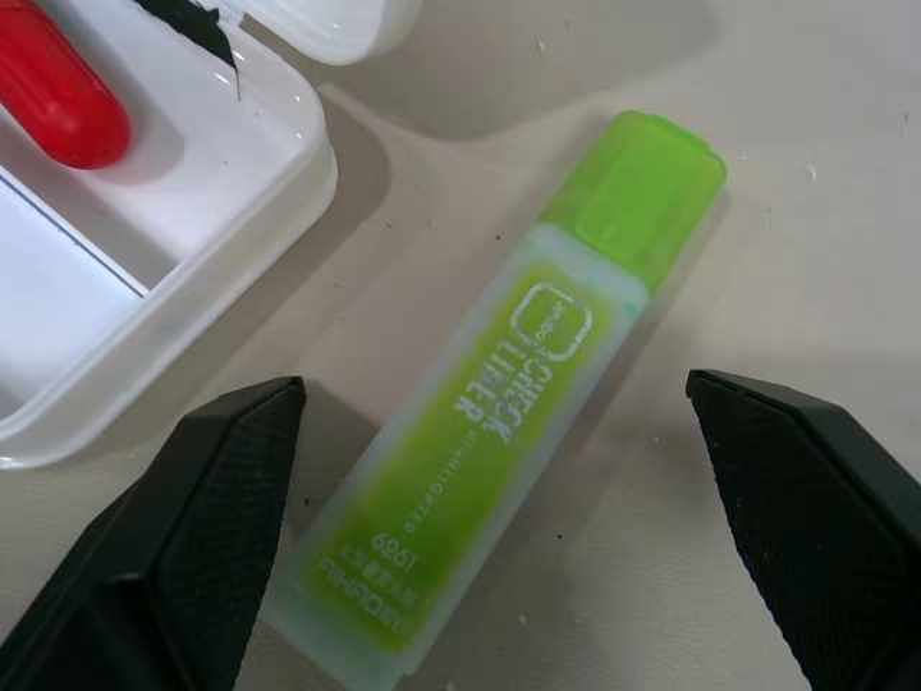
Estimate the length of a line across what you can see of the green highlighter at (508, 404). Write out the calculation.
True size ≈ 2.4 cm
Edges: (438, 358), (561, 439)
Size in the image = √((561 - 438)² + (439 - 358)²) = 147 px
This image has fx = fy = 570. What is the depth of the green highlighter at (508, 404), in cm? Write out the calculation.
Distance = focal length × true size / size in the image = 570 × 2.4 / 147 = 9.3 cm
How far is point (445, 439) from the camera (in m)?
0.09
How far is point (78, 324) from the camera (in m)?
0.10
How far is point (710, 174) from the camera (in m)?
0.11
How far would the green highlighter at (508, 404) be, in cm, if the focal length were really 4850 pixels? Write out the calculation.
Distance = focal length × true size / size in the image = 4850 × 2.4 / 147 = 79.2 cm
